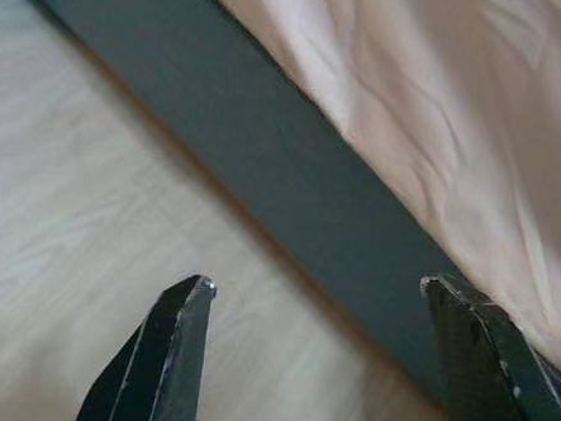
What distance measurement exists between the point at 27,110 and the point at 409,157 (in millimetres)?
420

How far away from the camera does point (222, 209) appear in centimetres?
60.6

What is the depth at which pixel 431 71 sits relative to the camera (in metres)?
0.341

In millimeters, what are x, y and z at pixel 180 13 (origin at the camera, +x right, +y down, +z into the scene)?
(-85, -168, 438)

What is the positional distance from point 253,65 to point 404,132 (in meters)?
0.133

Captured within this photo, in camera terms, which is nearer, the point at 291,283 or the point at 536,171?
the point at 536,171

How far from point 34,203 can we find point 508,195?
43.5cm

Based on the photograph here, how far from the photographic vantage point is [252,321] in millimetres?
559

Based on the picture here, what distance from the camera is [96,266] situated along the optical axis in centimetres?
51.4

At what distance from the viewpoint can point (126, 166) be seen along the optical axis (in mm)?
579

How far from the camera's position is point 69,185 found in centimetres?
54.2

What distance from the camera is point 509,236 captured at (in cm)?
36.9

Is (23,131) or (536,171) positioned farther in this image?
(23,131)

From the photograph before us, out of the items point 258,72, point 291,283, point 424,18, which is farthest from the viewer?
point 291,283

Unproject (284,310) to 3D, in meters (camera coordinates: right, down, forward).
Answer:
(0.004, 0.111, 0.581)

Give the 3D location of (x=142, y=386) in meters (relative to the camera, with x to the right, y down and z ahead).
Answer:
(-0.020, 0.025, 0.074)

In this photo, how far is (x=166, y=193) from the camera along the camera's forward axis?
58.5cm

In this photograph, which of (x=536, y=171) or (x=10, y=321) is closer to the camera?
(x=536, y=171)

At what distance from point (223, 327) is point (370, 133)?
270 millimetres

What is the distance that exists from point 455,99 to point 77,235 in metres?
0.380

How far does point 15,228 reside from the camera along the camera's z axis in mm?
500

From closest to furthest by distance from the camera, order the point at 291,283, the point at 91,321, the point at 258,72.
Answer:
the point at 258,72 → the point at 91,321 → the point at 291,283

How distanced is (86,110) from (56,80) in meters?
0.051
